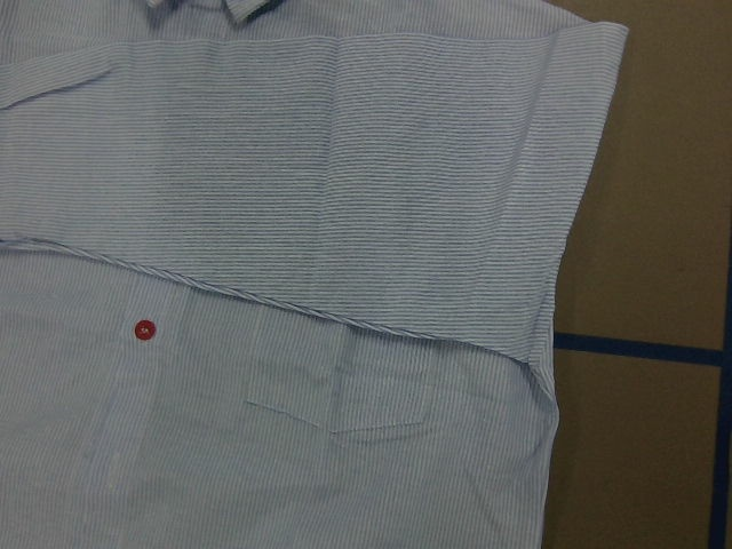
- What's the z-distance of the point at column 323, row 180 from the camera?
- Looks like 345mm.
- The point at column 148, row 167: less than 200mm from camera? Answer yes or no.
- no
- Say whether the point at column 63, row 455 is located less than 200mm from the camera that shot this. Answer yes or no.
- no
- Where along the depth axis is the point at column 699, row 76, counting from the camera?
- Roughly 343mm from the viewpoint.
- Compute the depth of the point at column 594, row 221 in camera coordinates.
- 336mm.
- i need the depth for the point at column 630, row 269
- Approximately 332mm.
